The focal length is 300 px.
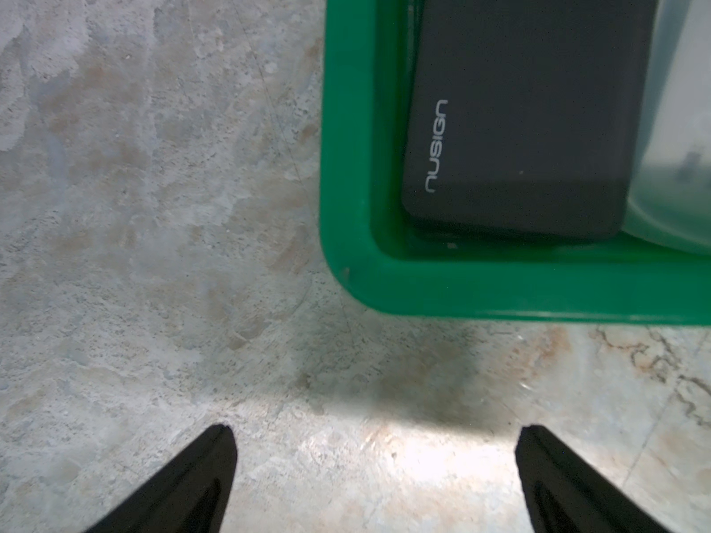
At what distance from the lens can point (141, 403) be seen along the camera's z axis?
0.483 feet

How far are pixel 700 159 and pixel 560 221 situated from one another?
0.048 metres

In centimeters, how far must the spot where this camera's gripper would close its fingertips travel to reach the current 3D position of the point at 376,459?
4.1

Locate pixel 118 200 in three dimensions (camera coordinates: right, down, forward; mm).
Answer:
(-110, -29, 148)

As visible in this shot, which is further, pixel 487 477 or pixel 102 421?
pixel 102 421

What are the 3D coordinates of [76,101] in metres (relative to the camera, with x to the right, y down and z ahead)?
(-0.131, -0.073, 0.152)

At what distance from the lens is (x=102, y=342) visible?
0.151 metres

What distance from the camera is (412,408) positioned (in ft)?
0.405

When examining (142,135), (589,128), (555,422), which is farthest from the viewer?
(142,135)

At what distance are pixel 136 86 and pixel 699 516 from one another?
28.8 cm

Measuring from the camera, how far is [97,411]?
152 millimetres

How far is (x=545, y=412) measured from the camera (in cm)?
11.3

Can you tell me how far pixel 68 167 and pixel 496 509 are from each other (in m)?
0.240

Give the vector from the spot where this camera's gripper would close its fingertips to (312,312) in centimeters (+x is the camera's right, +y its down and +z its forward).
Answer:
(-2.5, -3.2, 3.7)

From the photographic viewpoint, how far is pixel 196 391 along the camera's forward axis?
142 millimetres

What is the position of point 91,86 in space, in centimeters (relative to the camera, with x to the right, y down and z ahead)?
(-12.3, -7.9, 15.0)

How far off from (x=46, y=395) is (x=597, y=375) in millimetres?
251

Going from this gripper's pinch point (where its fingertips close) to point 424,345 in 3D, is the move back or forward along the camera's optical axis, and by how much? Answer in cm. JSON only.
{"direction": "forward", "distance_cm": 2.8}

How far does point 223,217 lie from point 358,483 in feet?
0.406

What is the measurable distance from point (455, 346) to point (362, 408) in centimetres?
4.7

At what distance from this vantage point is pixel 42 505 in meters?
0.158

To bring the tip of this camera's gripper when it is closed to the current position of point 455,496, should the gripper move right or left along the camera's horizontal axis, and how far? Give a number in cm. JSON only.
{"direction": "right", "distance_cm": 3.4}

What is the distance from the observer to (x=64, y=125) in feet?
0.502

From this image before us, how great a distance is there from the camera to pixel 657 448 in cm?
10.6

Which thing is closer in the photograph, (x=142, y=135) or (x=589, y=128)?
(x=589, y=128)

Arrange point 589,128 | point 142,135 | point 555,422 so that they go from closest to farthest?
point 589,128
point 555,422
point 142,135

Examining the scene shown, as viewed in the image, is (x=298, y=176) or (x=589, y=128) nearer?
(x=589, y=128)
